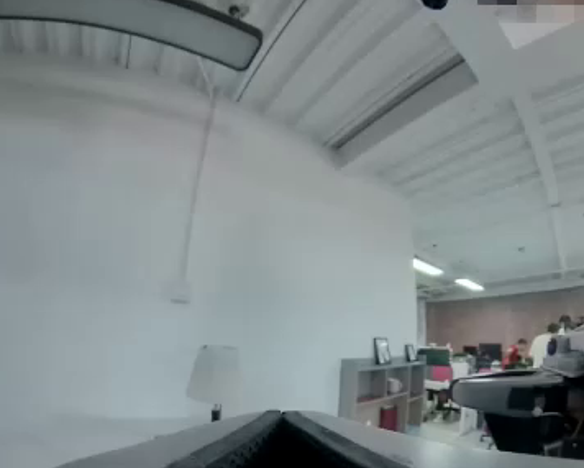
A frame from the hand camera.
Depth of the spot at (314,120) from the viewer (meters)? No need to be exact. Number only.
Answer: 1.8
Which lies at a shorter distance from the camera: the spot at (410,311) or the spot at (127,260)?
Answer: spot at (127,260)
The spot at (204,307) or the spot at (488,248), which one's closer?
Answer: spot at (204,307)
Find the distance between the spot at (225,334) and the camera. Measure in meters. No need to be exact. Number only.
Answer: 1.1
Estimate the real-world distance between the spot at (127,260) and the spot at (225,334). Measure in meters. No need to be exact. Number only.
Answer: 0.6
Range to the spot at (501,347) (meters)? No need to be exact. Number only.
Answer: 3.7
